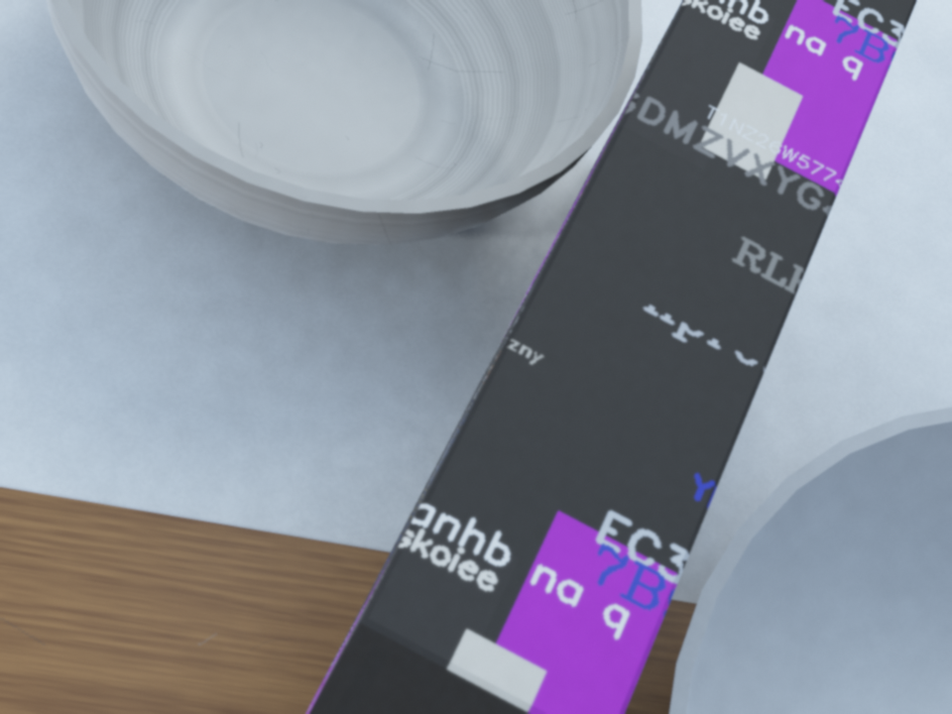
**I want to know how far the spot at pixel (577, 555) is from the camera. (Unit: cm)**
28.3 cm

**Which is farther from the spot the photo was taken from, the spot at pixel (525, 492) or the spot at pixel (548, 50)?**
The spot at pixel (548, 50)

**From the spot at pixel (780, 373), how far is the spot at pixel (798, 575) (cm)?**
6.7 cm

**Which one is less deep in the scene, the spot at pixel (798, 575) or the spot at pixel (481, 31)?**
The spot at pixel (798, 575)

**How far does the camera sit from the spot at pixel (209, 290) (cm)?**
40.1 cm

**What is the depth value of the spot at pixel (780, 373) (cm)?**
43.0 cm

